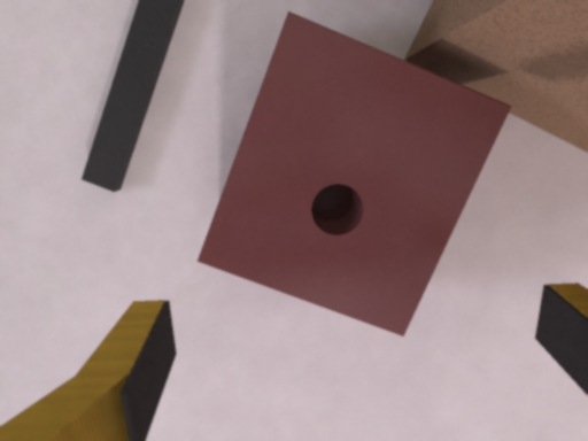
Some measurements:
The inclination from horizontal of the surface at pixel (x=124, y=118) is 0°.
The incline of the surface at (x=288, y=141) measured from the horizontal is 0°.
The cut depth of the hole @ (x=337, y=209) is 2cm.
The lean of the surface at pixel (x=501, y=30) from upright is 0°.
